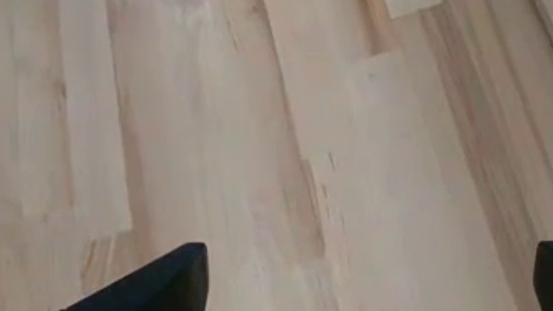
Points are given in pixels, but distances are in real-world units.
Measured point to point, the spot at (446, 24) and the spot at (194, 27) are 20.6 centimetres apart.
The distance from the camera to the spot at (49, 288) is 42.4 centimetres.
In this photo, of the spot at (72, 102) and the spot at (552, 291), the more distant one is the spot at (72, 102).
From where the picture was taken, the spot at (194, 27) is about 46.5 centimetres away.
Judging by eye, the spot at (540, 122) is 36.1 centimetres from the camera.
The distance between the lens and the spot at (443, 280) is 34.6 centimetres.
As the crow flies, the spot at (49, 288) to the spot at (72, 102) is 15.3 centimetres.
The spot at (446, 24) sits 40.3 centimetres from the camera.
